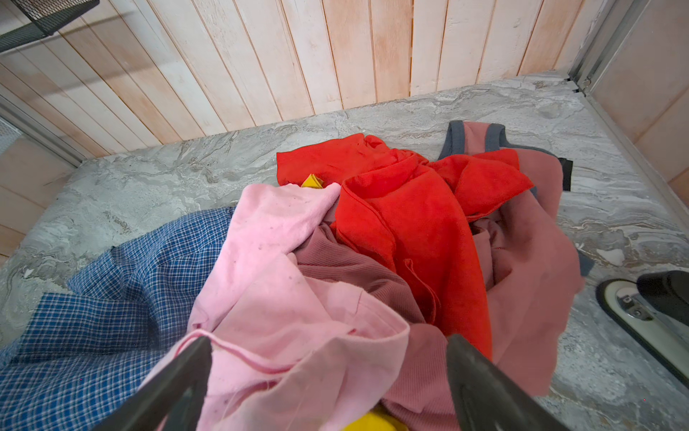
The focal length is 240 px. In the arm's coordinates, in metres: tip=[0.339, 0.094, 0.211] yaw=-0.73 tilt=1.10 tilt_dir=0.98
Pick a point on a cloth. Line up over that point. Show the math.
Cloth: pixel (97, 337)
Going straight down, the gripper lands at: (375, 376)
Offset right in the image ≈ -0.265 m
Offset up in the image ≈ 0.030 m
Image right, in the arm's axes = (cos(yaw), sin(yaw)) = (cos(-0.73), sin(-0.73)) = (0.745, -0.667)
Image up, in the arm's axes = (-sin(yaw), cos(yaw)) = (0.667, 0.745)
Move = offset right × image right + offset up × image up = -0.265 × (0.745, -0.667) + 0.030 × (0.667, 0.745) = (-0.177, 0.199) m
New position = tip + move = (0.339, 0.094) + (-0.177, 0.199) = (0.162, 0.293) m
Length of the move = √((-0.177)² + 0.199²) = 0.266 m
Lined up before moving (within 0.02 m)? 0.266 ≥ 0.02, so no
